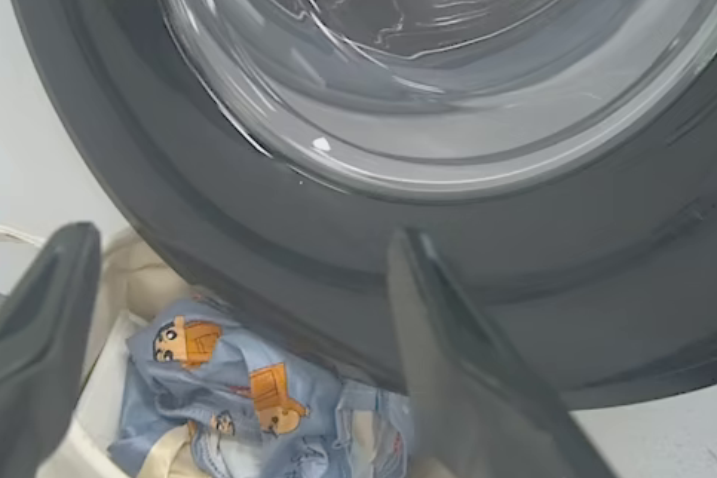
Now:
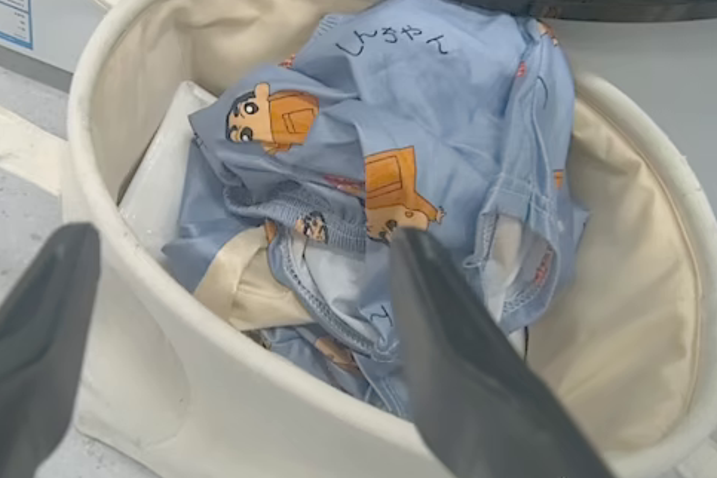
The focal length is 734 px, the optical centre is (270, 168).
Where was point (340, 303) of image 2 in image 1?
out of view
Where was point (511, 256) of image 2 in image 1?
[369, 437]
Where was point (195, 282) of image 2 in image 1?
[135, 472]
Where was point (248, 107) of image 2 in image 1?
[169, 334]
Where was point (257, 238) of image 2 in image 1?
[182, 434]
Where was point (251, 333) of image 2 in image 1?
out of view
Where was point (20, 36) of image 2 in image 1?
out of view
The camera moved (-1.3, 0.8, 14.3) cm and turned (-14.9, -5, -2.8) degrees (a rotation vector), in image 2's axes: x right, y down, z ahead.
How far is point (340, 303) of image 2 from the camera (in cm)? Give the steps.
In image 1: out of view, so can't triangulate
Estimated depth: about 35.1 cm
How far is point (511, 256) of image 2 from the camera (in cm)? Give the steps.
In image 1: (369, 437)
Lens distortion: small
Corrected for the turn = (369, 437) rotated by (14.9, 5, 2.8) degrees = (419, 243)
Parallax in x = 419 - 511 = -92 px
Pixels from centre = 419 - 270 = 149 px
Depth = (focal length * move right - pixels from centre * move ahead) / parallax = (734 * (-1.3) - 149 * 14.3) / (-92) = (-954.2 - 2130.7) / (-92) = -3084.9 / (-92) = 33.5 cm
